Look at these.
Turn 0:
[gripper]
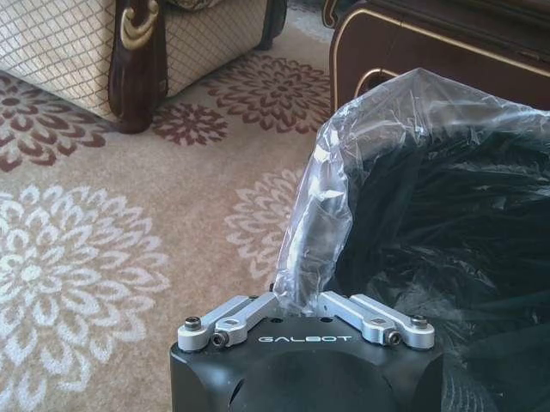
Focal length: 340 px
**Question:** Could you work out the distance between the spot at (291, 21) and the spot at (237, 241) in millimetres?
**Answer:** 1520

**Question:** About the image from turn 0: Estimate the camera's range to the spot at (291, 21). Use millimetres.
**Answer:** 1777

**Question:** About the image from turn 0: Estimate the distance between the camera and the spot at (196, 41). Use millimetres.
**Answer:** 949

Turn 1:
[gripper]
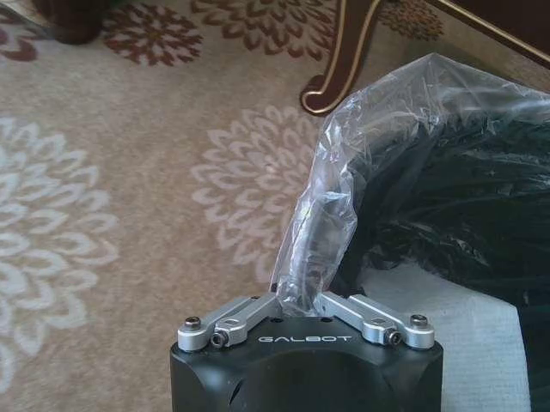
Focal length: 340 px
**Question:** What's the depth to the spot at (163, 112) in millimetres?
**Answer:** 655

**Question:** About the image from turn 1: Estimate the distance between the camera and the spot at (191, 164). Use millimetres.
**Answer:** 614

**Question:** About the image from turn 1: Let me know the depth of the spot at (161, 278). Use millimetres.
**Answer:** 505

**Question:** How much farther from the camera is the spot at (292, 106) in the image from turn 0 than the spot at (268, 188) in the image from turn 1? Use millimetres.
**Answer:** 514

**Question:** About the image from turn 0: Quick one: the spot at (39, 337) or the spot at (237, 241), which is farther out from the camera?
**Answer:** spot at (237, 241)

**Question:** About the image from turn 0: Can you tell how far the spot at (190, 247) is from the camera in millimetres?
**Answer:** 675

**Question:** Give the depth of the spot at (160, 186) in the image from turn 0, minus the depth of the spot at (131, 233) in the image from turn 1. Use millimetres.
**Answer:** 247

